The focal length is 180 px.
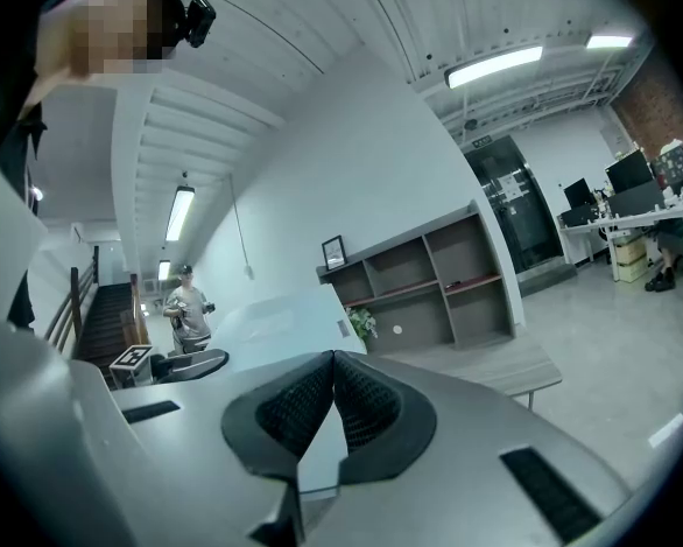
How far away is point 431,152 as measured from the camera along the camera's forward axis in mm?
728

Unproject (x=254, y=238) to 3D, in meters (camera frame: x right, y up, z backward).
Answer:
(-0.851, 0.341, -1.598)

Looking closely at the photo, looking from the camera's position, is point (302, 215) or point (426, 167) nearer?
point (426, 167)

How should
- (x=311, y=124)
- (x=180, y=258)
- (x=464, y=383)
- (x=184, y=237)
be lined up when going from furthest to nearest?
(x=180, y=258)
(x=184, y=237)
(x=311, y=124)
(x=464, y=383)

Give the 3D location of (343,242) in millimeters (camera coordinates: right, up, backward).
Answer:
(11, 196, -1079)

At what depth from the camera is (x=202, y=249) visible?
256.1cm

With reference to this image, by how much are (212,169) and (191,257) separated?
2.344 metres

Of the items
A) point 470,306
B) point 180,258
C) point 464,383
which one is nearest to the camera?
point 464,383

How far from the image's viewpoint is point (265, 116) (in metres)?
1.079

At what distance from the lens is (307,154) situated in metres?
1.144

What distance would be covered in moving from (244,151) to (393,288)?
2.068 meters

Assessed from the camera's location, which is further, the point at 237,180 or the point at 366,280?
the point at 237,180

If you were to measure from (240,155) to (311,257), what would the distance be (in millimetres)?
1567

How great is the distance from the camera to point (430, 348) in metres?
0.842

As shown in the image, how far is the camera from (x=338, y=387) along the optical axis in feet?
0.327

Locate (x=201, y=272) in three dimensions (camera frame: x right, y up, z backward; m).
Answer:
(-2.577, 0.006, -2.719)

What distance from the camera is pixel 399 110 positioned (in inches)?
29.93

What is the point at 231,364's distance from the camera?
205 millimetres

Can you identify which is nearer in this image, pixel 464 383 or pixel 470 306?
pixel 464 383

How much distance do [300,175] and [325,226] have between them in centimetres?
48.3

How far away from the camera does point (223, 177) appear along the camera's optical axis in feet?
5.846

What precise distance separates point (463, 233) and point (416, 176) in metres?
0.369

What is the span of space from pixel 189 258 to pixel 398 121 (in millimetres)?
4390
